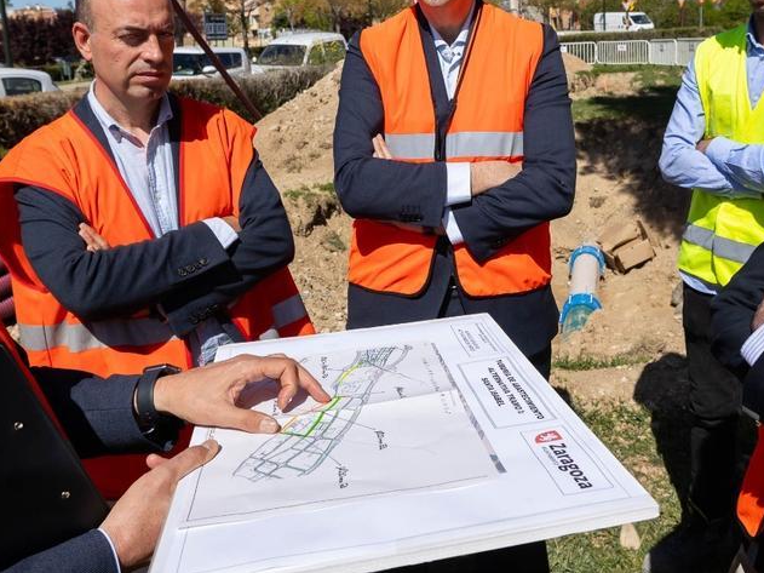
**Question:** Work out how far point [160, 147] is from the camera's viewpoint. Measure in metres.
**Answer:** About 1.733 m

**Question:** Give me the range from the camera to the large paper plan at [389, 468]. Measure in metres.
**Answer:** About 0.920 m

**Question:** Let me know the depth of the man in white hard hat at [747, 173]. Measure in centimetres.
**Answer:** About 184.9 cm

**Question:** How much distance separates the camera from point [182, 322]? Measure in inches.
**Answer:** About 62.6 in

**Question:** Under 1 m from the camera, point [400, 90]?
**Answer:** No

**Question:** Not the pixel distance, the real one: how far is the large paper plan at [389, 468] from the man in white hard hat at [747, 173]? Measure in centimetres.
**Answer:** About 120.2 cm

